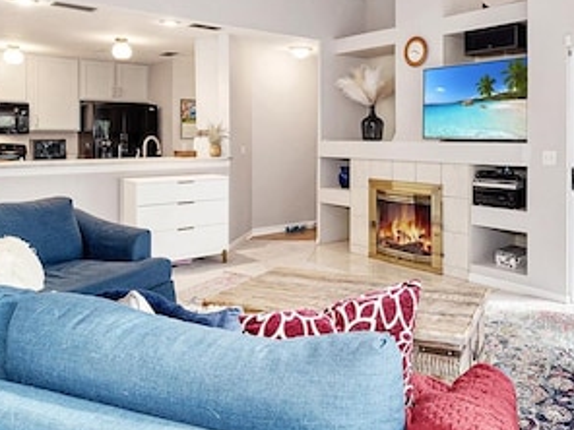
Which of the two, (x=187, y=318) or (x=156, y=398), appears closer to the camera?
(x=156, y=398)

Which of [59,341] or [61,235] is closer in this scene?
[59,341]

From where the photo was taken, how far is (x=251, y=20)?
5.40 meters

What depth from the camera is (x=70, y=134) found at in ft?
25.4

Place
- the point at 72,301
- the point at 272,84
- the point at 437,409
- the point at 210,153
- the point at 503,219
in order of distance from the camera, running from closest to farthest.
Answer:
the point at 437,409, the point at 72,301, the point at 503,219, the point at 210,153, the point at 272,84

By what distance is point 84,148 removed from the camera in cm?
779

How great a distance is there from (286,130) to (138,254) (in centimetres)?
380

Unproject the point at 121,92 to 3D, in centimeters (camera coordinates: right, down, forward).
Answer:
(-216, -168, 784)

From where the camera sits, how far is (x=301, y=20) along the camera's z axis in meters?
5.79

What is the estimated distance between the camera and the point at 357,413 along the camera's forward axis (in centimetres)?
101

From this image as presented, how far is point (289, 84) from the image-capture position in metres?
7.12

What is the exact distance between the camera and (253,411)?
3.46 ft

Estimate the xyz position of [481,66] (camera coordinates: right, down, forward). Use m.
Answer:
(1.65, -1.26, 4.50)

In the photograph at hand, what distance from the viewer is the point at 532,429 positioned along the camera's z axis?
7.89 feet

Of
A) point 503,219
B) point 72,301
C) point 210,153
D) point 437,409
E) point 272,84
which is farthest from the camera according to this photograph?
point 272,84

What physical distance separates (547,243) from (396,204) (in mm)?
1644

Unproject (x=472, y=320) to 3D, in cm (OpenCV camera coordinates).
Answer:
(84, 47, 254)

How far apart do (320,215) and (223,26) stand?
2.33 m

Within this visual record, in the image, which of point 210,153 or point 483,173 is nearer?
point 483,173

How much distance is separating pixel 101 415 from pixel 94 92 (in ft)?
23.3

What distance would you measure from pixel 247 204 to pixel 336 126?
4.90 ft

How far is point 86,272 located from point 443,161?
116 inches

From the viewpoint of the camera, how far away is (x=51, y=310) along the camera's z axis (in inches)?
51.6
